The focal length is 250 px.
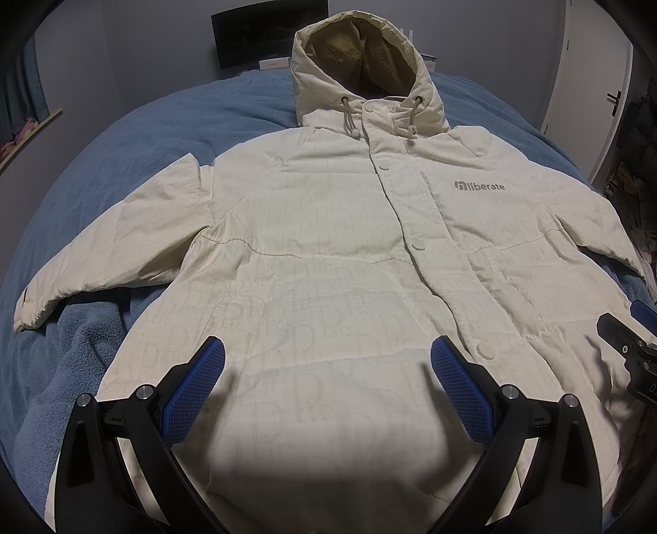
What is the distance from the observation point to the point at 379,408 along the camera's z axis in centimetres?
10.3

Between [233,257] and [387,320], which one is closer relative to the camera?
[387,320]

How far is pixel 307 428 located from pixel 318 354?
0.047 meters

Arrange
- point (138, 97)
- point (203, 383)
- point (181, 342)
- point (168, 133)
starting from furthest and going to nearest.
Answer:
1. point (138, 97)
2. point (168, 133)
3. point (181, 342)
4. point (203, 383)

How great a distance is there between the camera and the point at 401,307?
0.543 ft

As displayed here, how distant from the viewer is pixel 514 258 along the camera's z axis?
0.219 m

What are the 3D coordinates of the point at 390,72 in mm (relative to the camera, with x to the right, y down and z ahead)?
(114, -349, 345)

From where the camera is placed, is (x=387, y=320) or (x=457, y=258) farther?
(x=457, y=258)

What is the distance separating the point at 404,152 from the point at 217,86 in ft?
2.391

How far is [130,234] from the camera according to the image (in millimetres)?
228

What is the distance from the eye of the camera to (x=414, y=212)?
0.875 ft

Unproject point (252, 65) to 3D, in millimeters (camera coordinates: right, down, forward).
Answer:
(-475, -1310, 1208)

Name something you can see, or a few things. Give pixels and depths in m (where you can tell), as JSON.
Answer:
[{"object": "large cream hooded jacket", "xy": [328, 255], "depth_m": 0.231}, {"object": "dark monitor", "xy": [255, 32]}, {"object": "blue fleece blanket", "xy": [136, 136], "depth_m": 0.474}]

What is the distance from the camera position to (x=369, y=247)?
236 mm

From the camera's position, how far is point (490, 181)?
288mm

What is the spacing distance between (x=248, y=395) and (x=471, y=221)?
0.271m

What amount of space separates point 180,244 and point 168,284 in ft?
0.141

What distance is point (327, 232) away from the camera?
24.7 centimetres
